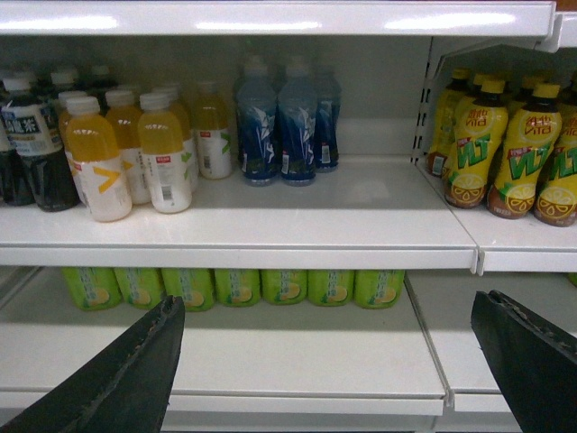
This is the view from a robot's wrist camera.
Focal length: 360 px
Question: Which is closer to the camera if you compare the surface at x=298, y=68 and the surface at x=517, y=309?
Answer: The surface at x=517, y=309.

Question: Pick the nearer of the surface at x=77, y=161 and the surface at x=202, y=124.
Answer: The surface at x=77, y=161.

Question: Estimate how far from the lens the surface at x=372, y=320 is.
Answer: About 74.6 centimetres.

Question: depth of the surface at x=408, y=349
Answer: About 68.5 centimetres.

Question: Please estimate how far the surface at x=408, y=349 lies from the surface at x=298, y=68.
Answer: About 55.5 centimetres.

Question: Tell me if the surface at x=363, y=316 is nearer to the camera than 90 centimetres. Return a boolean.
Answer: True

Question: Say how far the surface at x=363, y=316 is from the surface at x=202, y=124.
Answer: About 50.3 centimetres.

